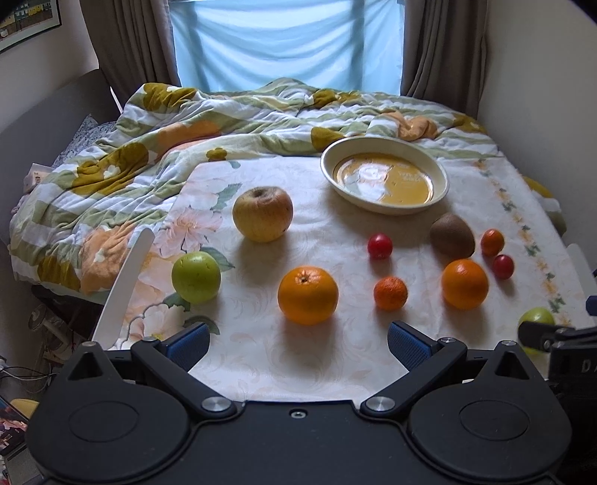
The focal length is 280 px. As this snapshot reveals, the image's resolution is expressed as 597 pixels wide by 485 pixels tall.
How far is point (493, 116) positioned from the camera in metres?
0.997

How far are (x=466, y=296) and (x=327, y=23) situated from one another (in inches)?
61.66

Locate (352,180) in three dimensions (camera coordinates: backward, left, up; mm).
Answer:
(-433, -87, 130)

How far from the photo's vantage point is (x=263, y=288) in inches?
12.47

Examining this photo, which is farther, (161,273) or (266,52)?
(266,52)

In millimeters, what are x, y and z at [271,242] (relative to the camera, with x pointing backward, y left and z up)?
(-364, 35, 24)

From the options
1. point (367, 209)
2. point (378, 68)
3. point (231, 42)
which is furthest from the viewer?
point (378, 68)

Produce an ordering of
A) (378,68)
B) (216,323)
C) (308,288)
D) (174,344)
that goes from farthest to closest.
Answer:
(378,68) > (216,323) > (308,288) > (174,344)

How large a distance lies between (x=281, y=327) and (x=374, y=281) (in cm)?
11.7

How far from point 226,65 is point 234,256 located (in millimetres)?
1498

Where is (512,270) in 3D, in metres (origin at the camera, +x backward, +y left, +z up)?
(-0.274, -0.268, -0.012)

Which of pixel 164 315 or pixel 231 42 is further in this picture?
pixel 231 42

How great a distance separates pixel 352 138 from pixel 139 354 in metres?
0.473

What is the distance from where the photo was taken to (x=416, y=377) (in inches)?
2.81

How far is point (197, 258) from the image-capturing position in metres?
0.280

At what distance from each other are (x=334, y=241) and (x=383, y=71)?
148.8cm

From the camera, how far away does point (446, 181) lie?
37.5 centimetres

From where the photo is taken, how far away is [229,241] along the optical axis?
0.373 m

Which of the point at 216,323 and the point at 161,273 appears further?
the point at 161,273

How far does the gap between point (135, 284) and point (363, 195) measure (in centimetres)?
34.7

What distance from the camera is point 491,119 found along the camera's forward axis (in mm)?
1012

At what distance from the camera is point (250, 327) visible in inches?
11.20

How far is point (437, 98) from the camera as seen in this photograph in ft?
3.970
